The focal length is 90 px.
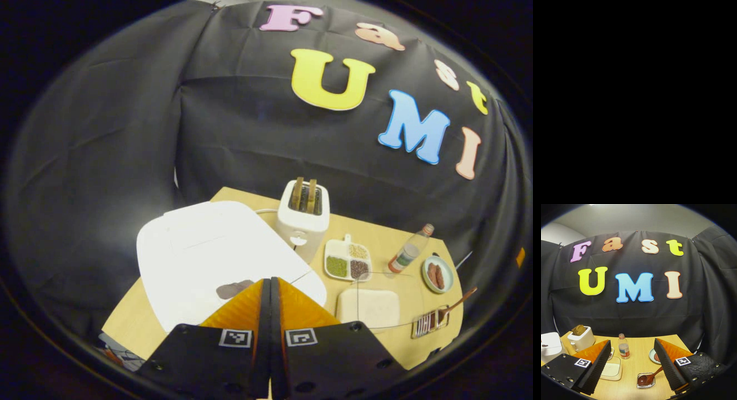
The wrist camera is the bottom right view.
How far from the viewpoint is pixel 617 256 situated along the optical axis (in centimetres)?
74.9

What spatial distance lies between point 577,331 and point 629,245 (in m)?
1.006

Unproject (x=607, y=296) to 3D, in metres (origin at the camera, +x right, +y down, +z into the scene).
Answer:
(-0.294, -0.062, 0.776)

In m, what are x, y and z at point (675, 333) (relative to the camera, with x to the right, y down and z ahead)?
(0.387, 0.372, 0.824)

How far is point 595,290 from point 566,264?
0.537 metres

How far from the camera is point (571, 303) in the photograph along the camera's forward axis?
0.729m

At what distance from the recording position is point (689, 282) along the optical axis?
2.614 ft

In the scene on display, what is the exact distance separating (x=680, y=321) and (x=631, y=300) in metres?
0.557

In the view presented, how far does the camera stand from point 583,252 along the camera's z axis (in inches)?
26.96

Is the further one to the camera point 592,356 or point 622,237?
point 622,237

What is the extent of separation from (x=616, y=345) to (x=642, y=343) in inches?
8.39

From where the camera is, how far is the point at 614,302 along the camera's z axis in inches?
30.97

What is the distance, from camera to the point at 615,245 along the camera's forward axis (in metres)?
0.732

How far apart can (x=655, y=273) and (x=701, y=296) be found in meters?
0.592

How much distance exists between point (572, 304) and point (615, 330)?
0.560 m

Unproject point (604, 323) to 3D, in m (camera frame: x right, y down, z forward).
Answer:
(-0.338, 0.239, 0.796)

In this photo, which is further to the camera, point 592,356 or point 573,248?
point 573,248

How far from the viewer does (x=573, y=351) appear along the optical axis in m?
0.428

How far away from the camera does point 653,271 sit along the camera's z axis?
0.788 m

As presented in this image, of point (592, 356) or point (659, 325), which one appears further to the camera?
point (659, 325)

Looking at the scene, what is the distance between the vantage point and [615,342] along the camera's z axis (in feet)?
2.106
